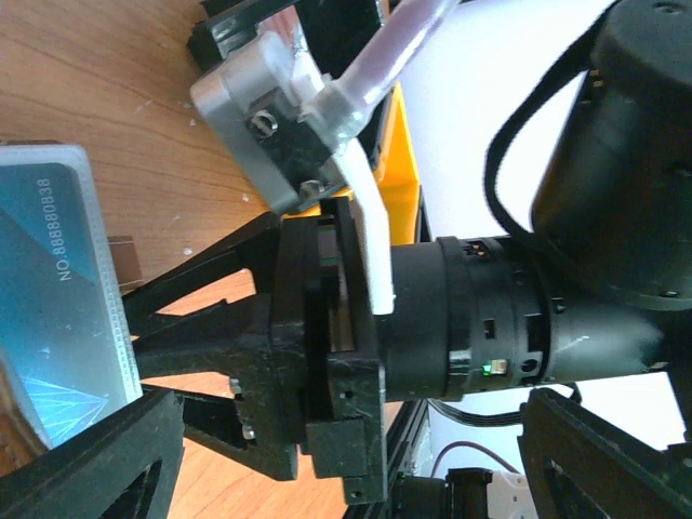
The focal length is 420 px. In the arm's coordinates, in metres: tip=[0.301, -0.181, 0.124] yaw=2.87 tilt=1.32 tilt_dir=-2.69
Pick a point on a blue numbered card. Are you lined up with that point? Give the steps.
Blue numbered card: pixel (49, 293)
Spot straight below the gripper: (91, 406)
Offset right in the image ≈ -0.019 m
Offset up in the image ≈ 0.030 m
Image right, in the arm's axes = (cos(yaw), sin(yaw)) = (cos(2.87), sin(2.87)) = (-0.963, 0.268)
Image up, in the arm's axes = (-sin(yaw), cos(yaw)) = (-0.268, -0.963)
Move = offset right × image right + offset up × image up = -0.019 × (-0.963, 0.268) + 0.030 × (-0.268, -0.963) = (0.010, -0.034) m
Target = tip + move = (0.301, -0.181) + (0.010, -0.034) = (0.311, -0.215) m
Length of the move = √(0.010² + (-0.034)²) = 0.035 m
Lined up (within 0.02 m)? 0.035 ≥ 0.02, so no
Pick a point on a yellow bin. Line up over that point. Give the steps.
Yellow bin: pixel (400, 184)
Spot straight below the gripper: (91, 406)
Offset right in the image ≈ 0.312 m
Offset up in the image ≈ 0.204 m
Image right, in the arm's axes = (cos(yaw), sin(yaw)) = (cos(2.87), sin(2.87)) = (-0.963, 0.268)
Image up, in the arm's axes = (-sin(yaw), cos(yaw)) = (-0.268, -0.963)
Move = offset right × image right + offset up × image up = 0.312 × (-0.963, 0.268) + 0.204 × (-0.268, -0.963) = (-0.355, -0.113) m
Target = tip + move = (0.301, -0.181) + (-0.355, -0.113) = (-0.054, -0.294) m
Length of the move = √((-0.355)² + (-0.113)²) = 0.373 m
Already lined up (within 0.02 m)? 0.373 ≥ 0.02, so no
